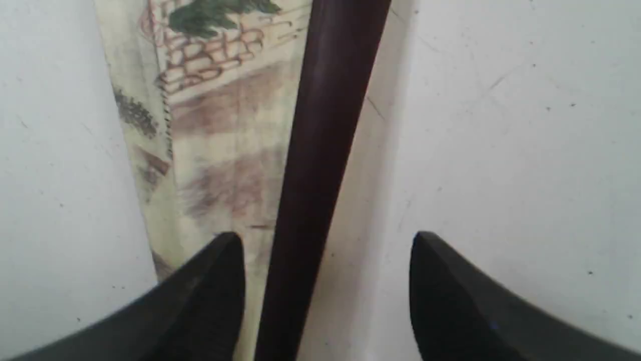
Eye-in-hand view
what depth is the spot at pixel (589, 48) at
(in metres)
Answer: It's about 0.122 metres away.
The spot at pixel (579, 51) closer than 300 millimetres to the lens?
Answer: yes
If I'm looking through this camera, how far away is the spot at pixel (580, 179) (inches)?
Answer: 4.9 inches.
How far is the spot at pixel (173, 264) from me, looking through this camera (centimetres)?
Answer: Close to 18.1 centimetres.
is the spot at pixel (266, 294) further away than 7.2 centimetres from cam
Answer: yes
